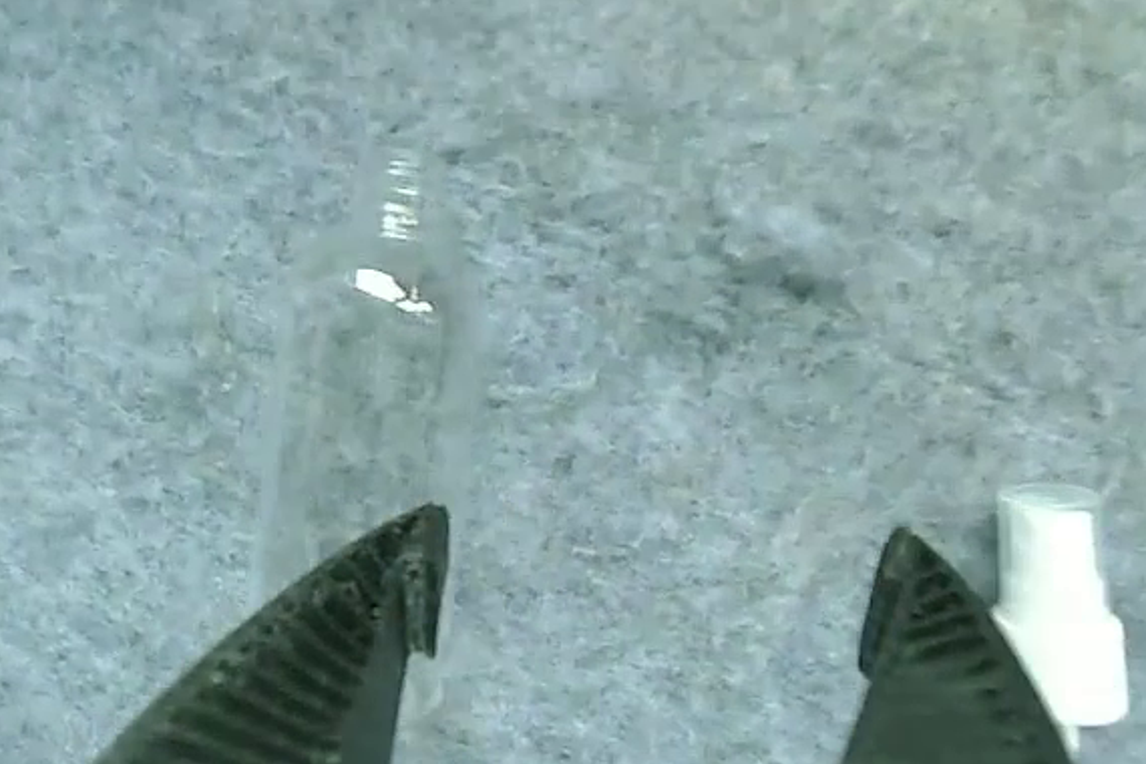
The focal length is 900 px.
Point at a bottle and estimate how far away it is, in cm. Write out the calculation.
Position in the image: (374, 395)
Edges: (276, 372), (477, 381)
Size in the image = √((477 - 276)² + (381 - 372)²) = 201 px
True size ≈ 4.7 cm
Depth = focal length · true size / size in the image = 900 · 4.7 / 201 = 21.0 cm
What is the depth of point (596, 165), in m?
0.196
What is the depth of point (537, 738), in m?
0.204
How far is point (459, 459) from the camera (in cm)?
20.4
